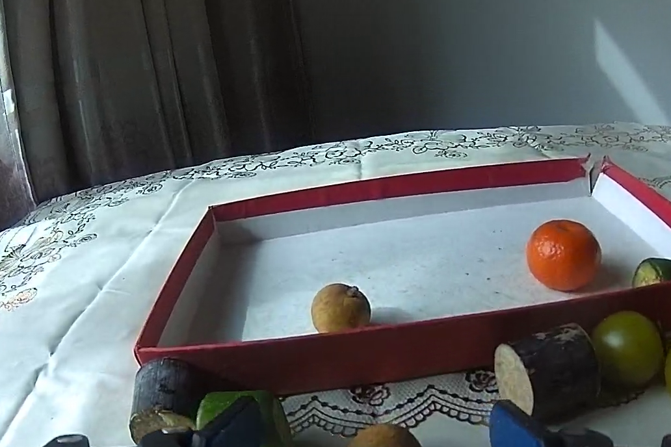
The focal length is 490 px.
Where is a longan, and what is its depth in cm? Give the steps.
Pixel: (340, 309)
Opposite edges: (310, 312), (368, 301)
Size in the image = √((368 - 310)² + (312 - 301)²) = 59 px
Real size ≈ 2.9 cm
Distance = focal length · real size / size in the image = 490 · 2.9 / 59 = 24.1 cm
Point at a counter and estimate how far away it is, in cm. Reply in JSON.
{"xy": [66, 294], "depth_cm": 32.8}
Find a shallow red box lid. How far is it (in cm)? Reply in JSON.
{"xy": [325, 355], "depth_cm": 20.4}
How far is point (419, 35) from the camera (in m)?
1.101
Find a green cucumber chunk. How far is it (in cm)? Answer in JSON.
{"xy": [279, 429], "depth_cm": 17.3}
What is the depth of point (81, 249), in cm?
40.8
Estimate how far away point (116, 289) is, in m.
0.324
